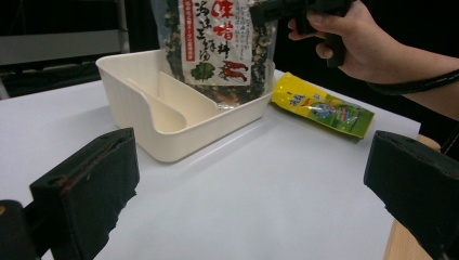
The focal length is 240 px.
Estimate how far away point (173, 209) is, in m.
0.233
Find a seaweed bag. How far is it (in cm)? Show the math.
Position in the image: (219, 50)
Edges: (166, 54), (273, 54)
Apparent size = 273 - 166 = 107 px
Physical size ~ 15.8 cm
Depth = focal length * physical size / apparent size = 240 * 15.8 / 107 = 35.4 cm
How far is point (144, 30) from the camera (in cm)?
223.9
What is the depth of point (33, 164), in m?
0.256
